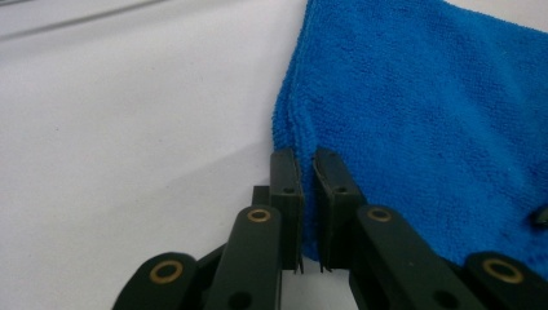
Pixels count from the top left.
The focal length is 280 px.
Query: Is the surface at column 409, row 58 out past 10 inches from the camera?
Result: Nope
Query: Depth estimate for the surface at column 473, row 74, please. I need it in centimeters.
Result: 13.5 centimeters
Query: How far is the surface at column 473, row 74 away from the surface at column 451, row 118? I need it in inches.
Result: 1.3 inches
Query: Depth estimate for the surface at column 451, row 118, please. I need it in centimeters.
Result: 12.2 centimeters
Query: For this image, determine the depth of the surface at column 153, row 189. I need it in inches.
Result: 4.0 inches
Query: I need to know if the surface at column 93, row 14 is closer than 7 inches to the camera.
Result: Yep
